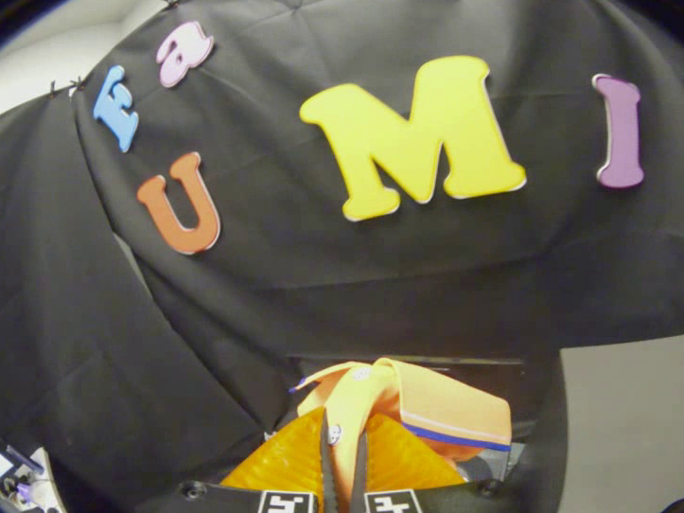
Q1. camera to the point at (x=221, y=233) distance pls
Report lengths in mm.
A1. roughly 748 mm

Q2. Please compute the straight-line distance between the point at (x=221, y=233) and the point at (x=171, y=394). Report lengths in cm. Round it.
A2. roughly 72 cm

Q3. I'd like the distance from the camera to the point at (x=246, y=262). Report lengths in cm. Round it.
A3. roughly 78 cm

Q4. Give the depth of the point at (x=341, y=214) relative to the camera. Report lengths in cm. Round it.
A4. roughly 64 cm

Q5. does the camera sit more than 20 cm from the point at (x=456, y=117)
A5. yes

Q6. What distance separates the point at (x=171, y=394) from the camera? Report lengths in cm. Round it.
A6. roughly 87 cm

